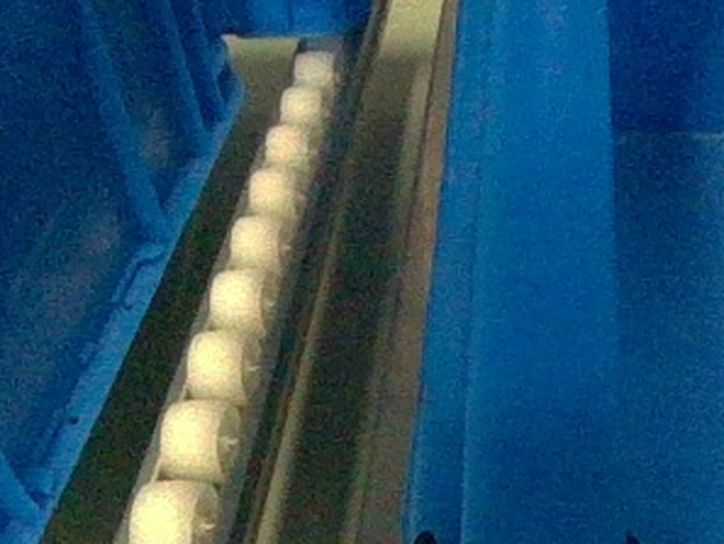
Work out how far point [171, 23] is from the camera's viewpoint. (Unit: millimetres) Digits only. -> 425
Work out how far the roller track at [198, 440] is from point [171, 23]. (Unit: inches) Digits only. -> 7.1
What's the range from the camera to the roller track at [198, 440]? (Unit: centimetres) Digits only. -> 35.0
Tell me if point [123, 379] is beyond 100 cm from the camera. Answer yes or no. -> No.
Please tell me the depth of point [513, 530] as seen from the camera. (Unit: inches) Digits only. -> 3.4
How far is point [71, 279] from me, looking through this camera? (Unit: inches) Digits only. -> 14.0
